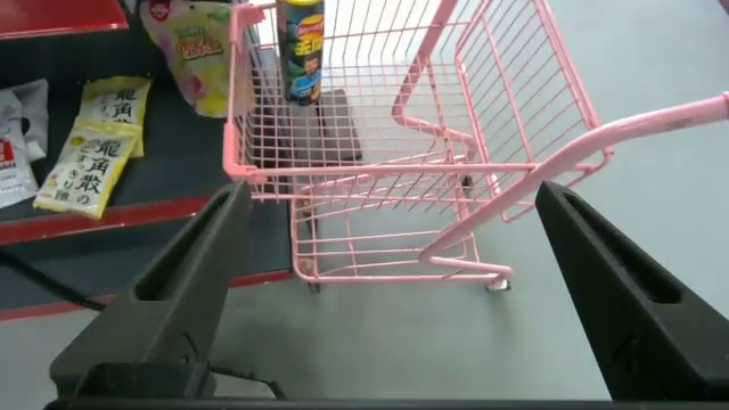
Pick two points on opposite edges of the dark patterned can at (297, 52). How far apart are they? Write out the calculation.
Actual span ≈ 6.1 cm
Endpoints: (279, 52), (321, 52)
Span in pixels = 321 - 279 = 42 px
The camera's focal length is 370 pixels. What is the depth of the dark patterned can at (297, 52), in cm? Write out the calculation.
Distance = focal length · actual span / span in pixels = 370 · 6.1 / 42 = 53.7 cm
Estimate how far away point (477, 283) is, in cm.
114.1
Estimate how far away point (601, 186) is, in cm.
131.5
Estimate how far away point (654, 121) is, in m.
0.355
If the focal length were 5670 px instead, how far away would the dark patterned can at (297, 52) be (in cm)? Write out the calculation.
Distance = focal length · actual span / span in pixels = 5670 · 6.1 / 42 = 823.5 cm
